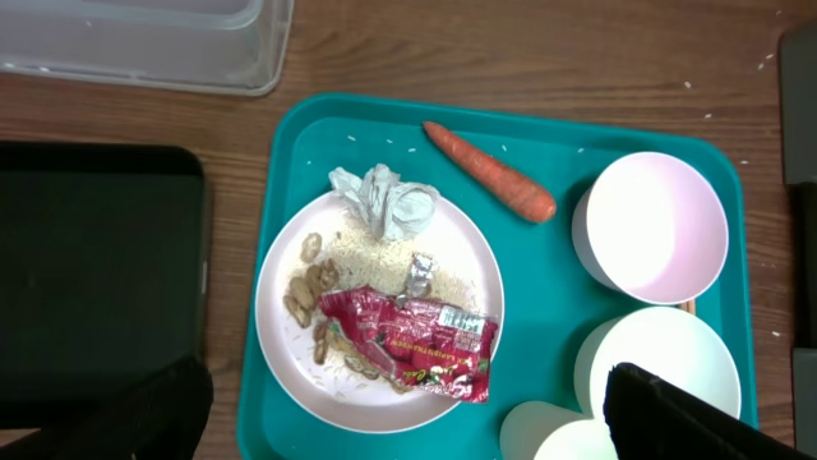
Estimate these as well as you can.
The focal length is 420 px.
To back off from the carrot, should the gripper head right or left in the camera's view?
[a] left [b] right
a

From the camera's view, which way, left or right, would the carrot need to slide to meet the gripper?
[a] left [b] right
a

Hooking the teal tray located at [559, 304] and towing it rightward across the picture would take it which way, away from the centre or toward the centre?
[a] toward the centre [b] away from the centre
b

